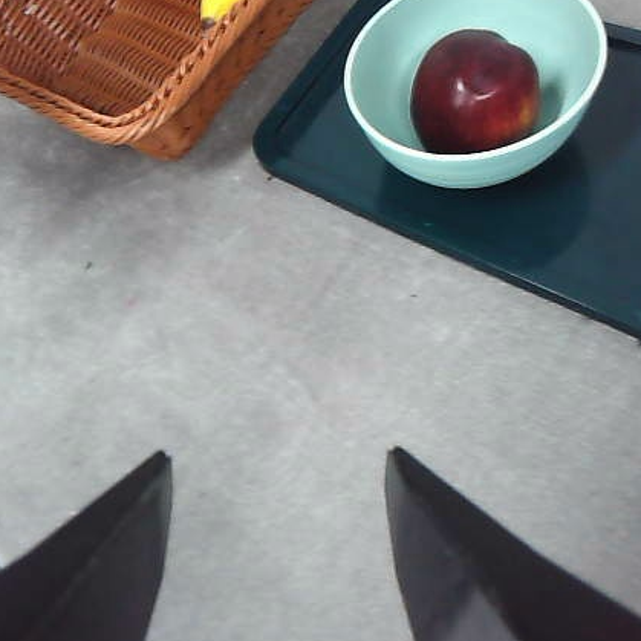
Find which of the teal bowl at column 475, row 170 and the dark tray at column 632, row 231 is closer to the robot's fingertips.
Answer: teal bowl
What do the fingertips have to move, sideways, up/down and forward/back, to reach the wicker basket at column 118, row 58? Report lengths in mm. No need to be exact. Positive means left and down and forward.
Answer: (+111, -59, +415)
